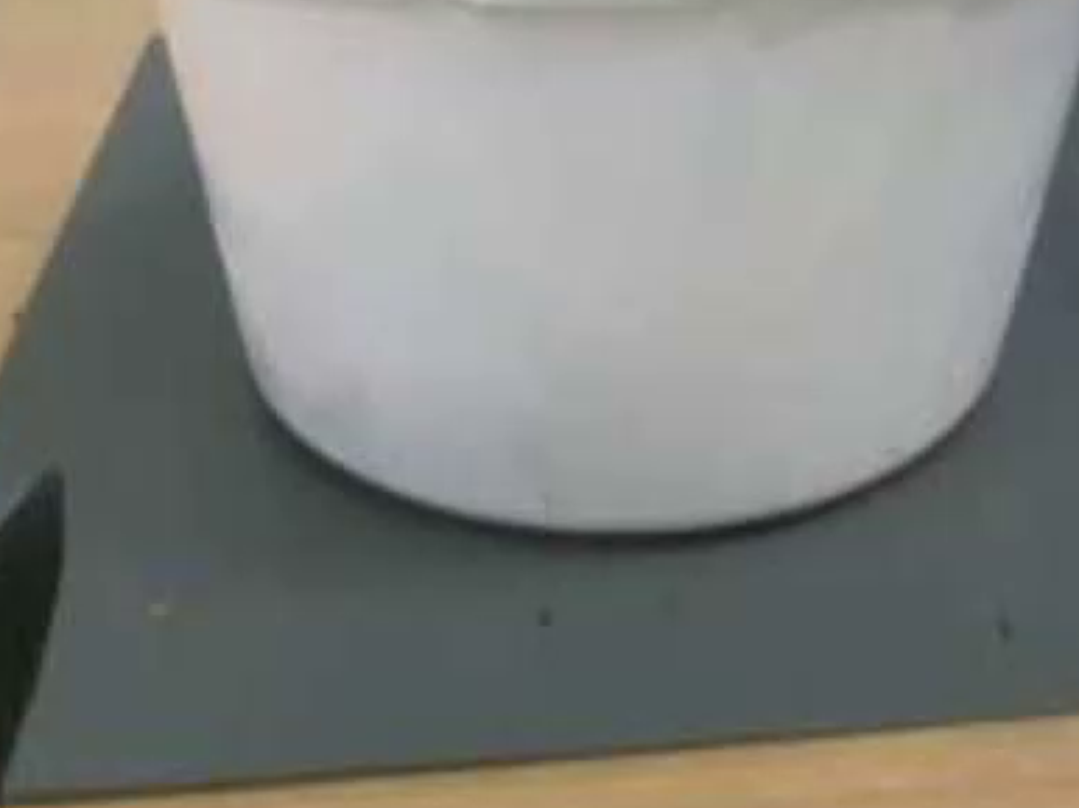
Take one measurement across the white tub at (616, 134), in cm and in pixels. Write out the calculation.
Actual size ≈ 17.6 cm
Edge pixels: (200, 158), (1065, 110)
Size in the image = √((1065 - 200)² + (158 - 110)²) = 866 px
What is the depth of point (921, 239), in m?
0.260
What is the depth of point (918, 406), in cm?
28.6
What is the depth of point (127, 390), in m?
0.344
